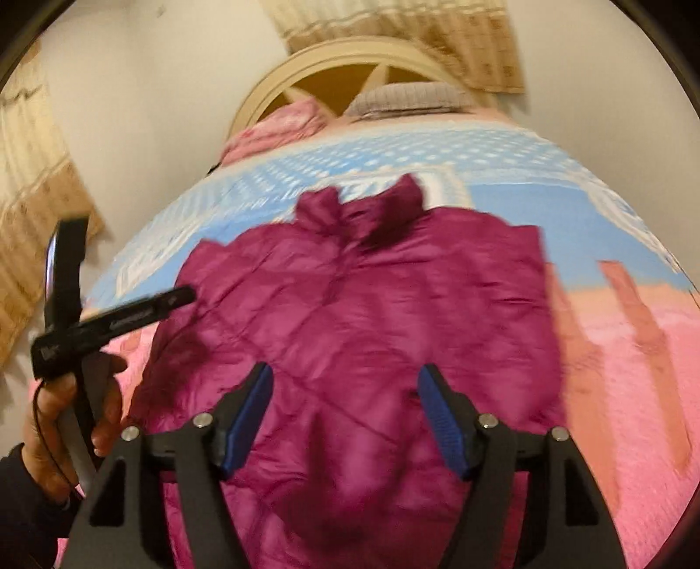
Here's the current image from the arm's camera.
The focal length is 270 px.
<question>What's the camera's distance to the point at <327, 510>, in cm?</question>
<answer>12.4</answer>
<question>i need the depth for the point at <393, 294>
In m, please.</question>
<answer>0.224</answer>
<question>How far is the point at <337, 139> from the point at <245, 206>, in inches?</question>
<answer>21.6</answer>
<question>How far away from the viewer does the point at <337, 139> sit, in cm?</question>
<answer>91.3</answer>
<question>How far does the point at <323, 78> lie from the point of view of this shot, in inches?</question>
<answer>48.3</answer>
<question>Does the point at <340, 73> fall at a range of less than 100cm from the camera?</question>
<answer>No</answer>
